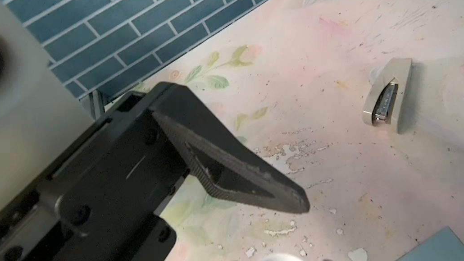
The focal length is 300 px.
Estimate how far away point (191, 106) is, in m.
0.14
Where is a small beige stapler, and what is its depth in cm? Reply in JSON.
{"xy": [384, 99], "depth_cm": 40.8}
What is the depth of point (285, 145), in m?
0.44
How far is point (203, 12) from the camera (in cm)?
67.1
